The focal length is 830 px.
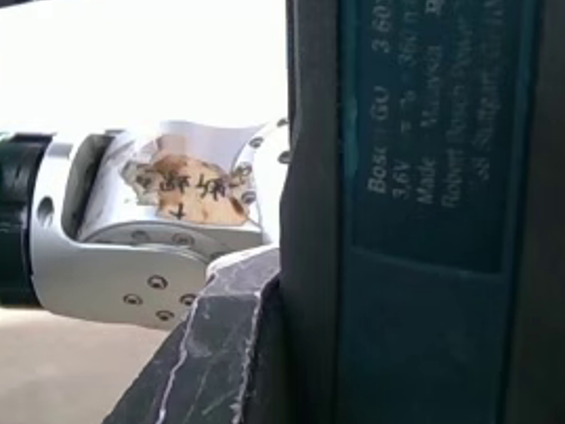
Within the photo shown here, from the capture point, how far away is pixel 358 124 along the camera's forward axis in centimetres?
6.4

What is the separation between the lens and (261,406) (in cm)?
7.0

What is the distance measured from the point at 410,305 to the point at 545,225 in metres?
0.013

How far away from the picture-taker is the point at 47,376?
0.319 meters

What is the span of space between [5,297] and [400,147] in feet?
0.723

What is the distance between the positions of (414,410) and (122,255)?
0.606 feet

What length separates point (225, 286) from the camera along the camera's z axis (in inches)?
3.20

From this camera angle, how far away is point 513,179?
6.0 cm

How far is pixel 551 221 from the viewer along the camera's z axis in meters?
0.061

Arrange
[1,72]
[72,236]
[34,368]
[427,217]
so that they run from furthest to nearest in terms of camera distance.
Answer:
[1,72]
[34,368]
[72,236]
[427,217]

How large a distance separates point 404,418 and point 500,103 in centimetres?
2.9

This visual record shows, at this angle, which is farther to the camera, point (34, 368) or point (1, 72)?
point (1, 72)

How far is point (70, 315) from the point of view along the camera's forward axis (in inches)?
10.42

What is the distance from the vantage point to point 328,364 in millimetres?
75

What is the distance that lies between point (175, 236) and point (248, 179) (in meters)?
0.027

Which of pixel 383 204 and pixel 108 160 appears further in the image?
pixel 108 160

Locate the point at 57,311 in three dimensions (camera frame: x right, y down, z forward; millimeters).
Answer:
(-67, 30, 264)

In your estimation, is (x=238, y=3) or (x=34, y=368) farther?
(x=238, y=3)

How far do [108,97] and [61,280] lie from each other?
284 millimetres

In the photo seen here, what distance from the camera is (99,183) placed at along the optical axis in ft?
0.841

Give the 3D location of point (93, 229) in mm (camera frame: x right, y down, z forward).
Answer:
(-53, 5, 248)

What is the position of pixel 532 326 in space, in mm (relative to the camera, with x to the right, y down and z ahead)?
(20, 9, 64)

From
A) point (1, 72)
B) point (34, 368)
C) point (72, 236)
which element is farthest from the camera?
point (1, 72)
